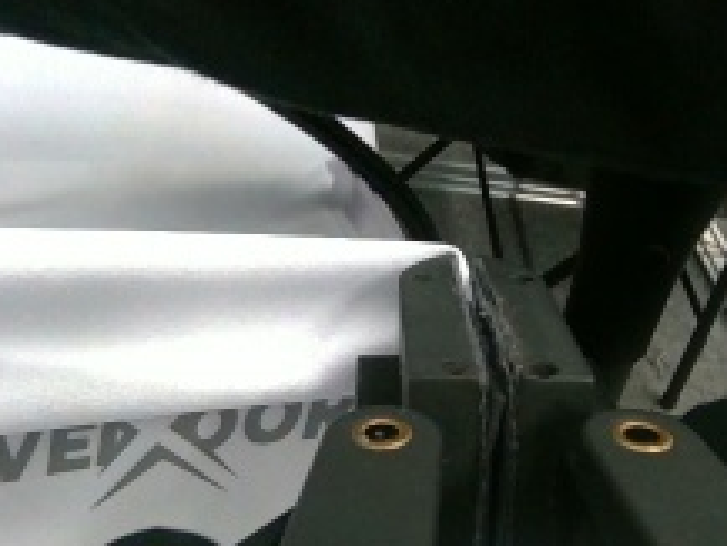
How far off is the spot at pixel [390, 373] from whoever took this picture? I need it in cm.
9.5 cm
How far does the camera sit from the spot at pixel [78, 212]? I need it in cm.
25.2 cm
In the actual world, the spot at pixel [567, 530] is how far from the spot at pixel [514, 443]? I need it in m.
0.012 m
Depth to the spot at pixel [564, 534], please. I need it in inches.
3.2 in
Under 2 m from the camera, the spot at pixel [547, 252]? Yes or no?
Yes
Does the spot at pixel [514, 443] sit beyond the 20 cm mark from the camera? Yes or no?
No
